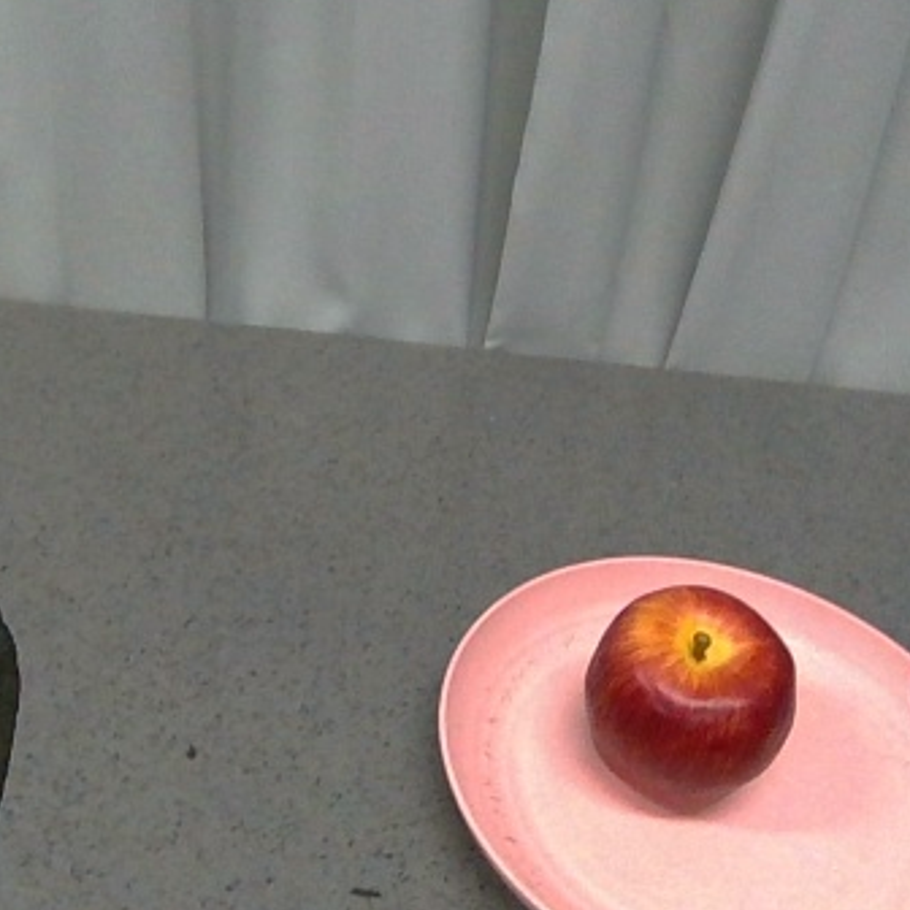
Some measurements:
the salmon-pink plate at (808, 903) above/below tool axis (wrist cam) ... down 27.8cm
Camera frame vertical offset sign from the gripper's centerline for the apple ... down
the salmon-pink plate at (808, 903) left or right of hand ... right
